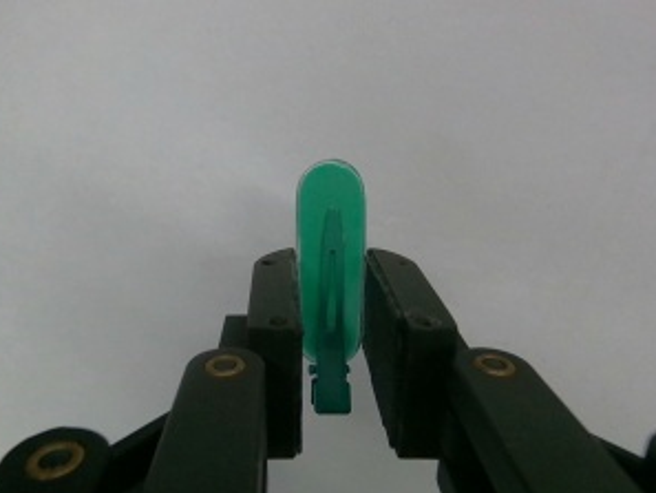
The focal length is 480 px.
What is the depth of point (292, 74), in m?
0.149
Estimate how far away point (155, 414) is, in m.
0.153
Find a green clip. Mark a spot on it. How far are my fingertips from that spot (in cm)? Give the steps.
Where the fingertips would meet: at (330, 292), depth: about 11.2 cm
Green clip: at (330, 193), depth: about 9.3 cm
Forward = object depth - fingertip depth = 9.3 - 11.2 = -1.9 cm
Right of the fingertips: about -0.2 cm
Down from the fingertips: about -2.0 cm
Total distance = sqrt(forward^2 + right^2 + down^2) = sqrt((-1.9)^2 + (-0.2)^2 + (-2.0)^2) = 2.8 cm
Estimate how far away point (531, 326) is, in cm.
14.3
